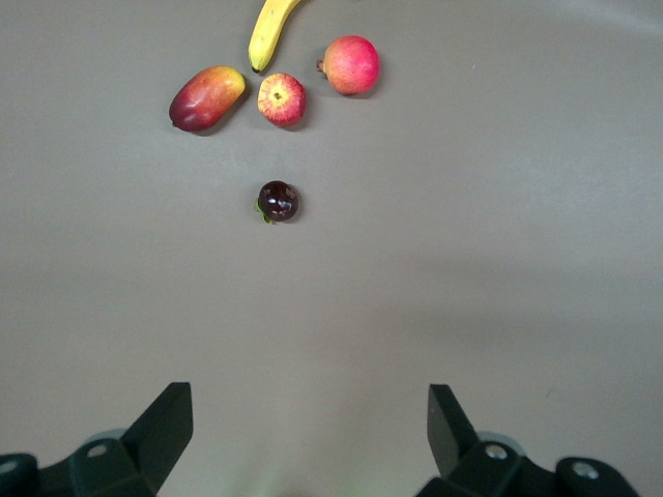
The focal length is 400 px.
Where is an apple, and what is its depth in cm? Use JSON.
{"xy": [281, 99], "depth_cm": 55.2}
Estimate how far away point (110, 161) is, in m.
0.640
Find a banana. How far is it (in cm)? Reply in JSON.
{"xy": [269, 31], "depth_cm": 57.0}
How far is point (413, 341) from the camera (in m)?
0.657
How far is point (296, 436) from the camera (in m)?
0.692
